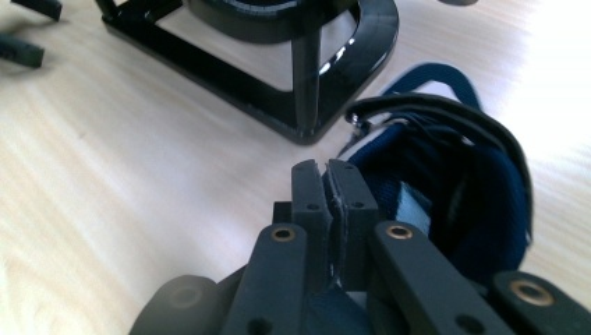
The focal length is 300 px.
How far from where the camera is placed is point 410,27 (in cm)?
29.7

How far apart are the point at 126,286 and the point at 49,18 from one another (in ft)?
1.080

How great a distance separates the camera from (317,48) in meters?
0.163

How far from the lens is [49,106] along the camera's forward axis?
0.846 ft

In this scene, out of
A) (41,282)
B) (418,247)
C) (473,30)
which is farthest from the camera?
(473,30)

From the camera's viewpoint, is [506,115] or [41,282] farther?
[506,115]

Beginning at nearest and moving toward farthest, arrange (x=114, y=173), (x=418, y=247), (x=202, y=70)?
(x=418, y=247) < (x=114, y=173) < (x=202, y=70)

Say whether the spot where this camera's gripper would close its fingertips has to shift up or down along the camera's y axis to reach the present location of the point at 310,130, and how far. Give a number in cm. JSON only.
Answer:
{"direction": "up", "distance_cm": 3.2}

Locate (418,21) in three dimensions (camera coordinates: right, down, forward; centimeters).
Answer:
(12.3, -14.5, 30.1)

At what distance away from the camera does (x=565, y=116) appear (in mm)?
230

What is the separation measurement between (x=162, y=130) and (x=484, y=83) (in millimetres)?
267

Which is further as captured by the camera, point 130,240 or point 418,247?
point 130,240

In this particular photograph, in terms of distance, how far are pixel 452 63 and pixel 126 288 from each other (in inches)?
11.84

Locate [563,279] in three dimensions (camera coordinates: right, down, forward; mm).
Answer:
(151, 63, 170)

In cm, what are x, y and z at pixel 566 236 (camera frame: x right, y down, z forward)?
(16.4, 4.2, 18.2)

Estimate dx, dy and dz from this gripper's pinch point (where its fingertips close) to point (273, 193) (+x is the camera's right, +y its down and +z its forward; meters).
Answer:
(-0.023, 0.011, 0.092)

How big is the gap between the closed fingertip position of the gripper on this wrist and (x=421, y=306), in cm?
6.6

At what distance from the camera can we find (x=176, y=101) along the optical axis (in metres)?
0.255

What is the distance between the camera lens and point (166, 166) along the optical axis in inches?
8.62

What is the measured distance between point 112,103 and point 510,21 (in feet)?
1.250

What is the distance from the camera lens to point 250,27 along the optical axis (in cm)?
14.6

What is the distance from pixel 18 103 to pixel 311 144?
257 mm

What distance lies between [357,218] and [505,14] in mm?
340

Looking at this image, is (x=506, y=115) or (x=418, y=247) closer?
(x=418, y=247)

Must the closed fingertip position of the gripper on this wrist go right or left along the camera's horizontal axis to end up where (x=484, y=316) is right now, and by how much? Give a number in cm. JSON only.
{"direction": "right", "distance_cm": 2.1}

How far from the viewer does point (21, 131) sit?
9.55 inches

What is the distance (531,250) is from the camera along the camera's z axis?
0.179 meters
